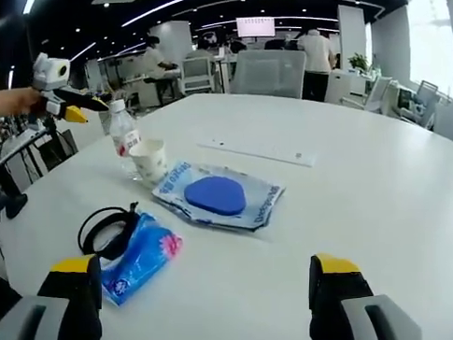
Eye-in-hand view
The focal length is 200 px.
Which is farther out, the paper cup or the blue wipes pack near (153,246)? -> the paper cup
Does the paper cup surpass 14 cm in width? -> no
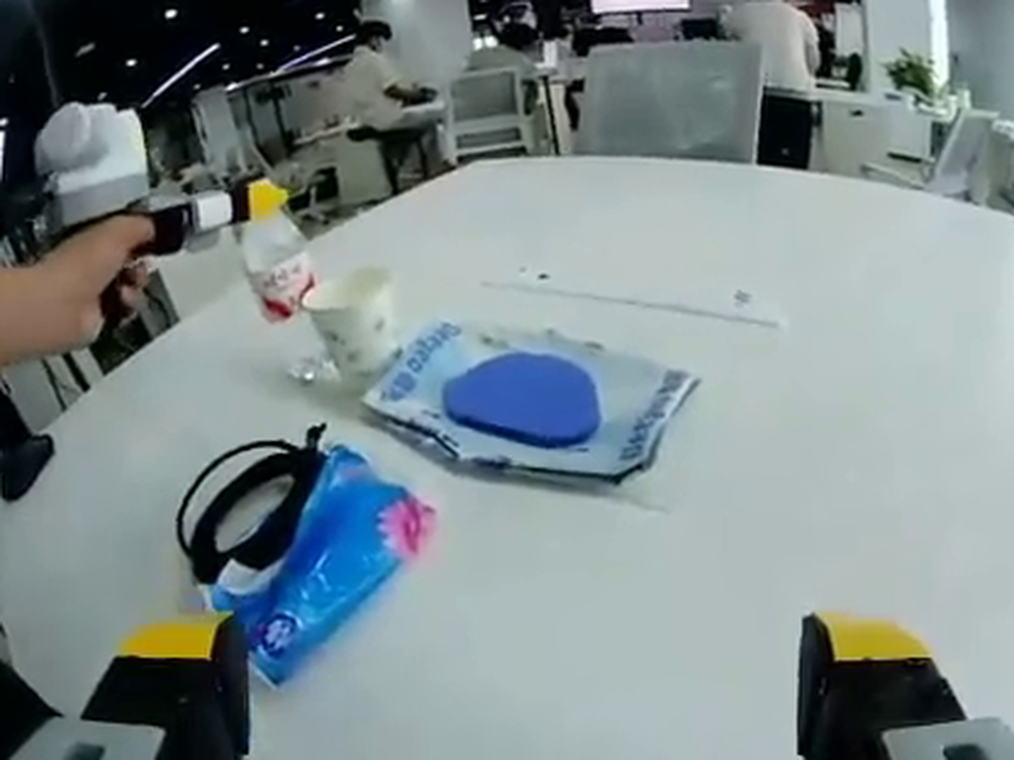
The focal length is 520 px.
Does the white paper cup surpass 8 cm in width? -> no
